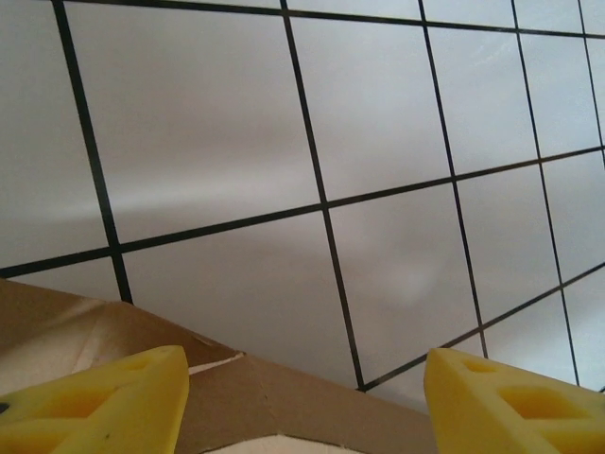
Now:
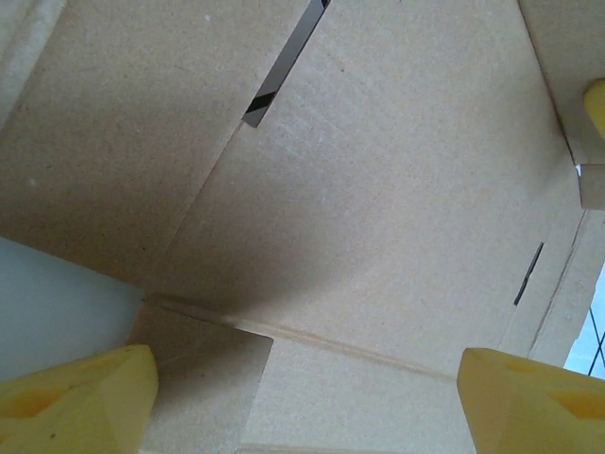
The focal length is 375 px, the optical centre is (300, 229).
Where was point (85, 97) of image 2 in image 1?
out of view
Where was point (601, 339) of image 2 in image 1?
out of view
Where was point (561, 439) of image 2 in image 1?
on the gripper
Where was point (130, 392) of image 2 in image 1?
on the gripper
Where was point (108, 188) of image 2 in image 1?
out of view
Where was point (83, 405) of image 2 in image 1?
on the gripper
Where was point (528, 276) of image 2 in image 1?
out of view
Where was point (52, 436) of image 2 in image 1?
on the gripper
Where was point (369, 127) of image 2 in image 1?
out of view
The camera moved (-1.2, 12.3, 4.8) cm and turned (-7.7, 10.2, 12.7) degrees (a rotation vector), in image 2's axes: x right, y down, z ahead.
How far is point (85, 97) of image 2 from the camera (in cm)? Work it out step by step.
Same point in image 1: out of view, so can't triangulate
Depth by eye ≈ 8.1 cm
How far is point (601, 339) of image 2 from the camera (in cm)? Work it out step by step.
Same point in image 1: out of view, so can't triangulate
Depth by eye ≈ 34.5 cm
